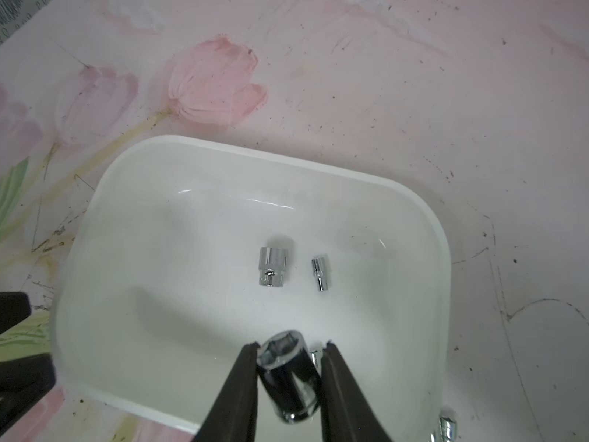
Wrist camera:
**Question:** Kindly provide the distance between the shiny socket at (x=287, y=378) and the white box at (x=243, y=151).
**Answer:** Approx. 13.8 cm

**Question:** the shiny socket at (x=287, y=378), width
**Answer:** Approx. 1.8 cm

**Question:** Where along the depth axis is the white box at (x=243, y=151), counting from the camera?
**Answer:** Approx. 17.9 cm

